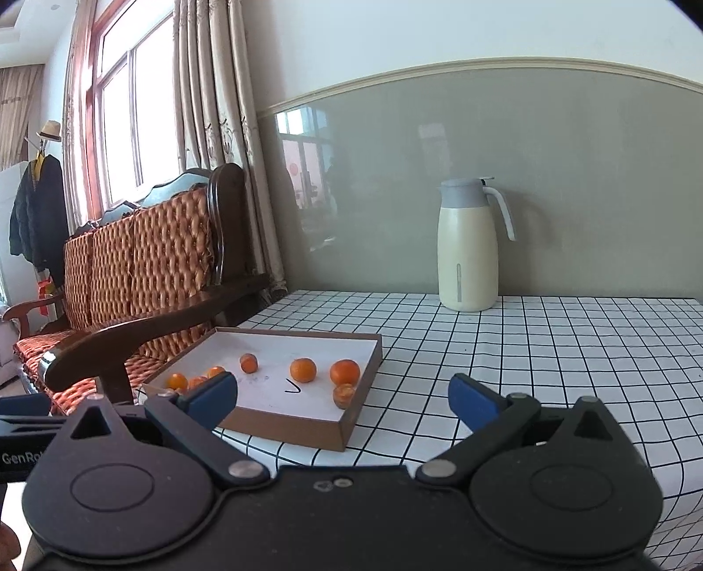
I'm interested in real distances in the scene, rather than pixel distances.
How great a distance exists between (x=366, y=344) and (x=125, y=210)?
121.3 centimetres

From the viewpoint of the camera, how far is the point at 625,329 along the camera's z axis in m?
0.45

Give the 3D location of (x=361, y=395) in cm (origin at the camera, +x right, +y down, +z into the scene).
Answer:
(2.0, 12.3, 40.2)

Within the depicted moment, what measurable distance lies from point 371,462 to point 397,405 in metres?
0.10

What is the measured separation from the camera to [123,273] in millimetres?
1065

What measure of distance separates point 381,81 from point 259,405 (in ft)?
2.52

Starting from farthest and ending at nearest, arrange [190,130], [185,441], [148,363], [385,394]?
1. [148,363]
2. [190,130]
3. [385,394]
4. [185,441]

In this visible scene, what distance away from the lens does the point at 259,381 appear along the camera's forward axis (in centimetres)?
49.7

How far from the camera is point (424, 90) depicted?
0.66 m

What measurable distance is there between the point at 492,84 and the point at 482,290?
481 mm

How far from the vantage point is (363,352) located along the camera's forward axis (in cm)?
51.2

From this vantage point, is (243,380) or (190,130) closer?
(243,380)

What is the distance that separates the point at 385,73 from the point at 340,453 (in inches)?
32.15

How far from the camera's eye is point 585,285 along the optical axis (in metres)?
0.62

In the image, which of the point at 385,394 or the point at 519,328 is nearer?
the point at 385,394

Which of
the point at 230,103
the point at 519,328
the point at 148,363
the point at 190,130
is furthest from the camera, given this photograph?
the point at 148,363

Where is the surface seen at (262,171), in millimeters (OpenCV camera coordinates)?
(-241, -366, 879)

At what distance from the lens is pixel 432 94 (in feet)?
2.13

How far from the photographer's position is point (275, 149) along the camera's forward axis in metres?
0.88

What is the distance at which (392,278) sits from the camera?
84.8cm

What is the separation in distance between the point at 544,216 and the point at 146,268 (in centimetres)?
118.6

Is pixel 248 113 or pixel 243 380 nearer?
pixel 243 380

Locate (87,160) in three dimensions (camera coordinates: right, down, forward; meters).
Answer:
(-1.609, -0.860, 1.431)
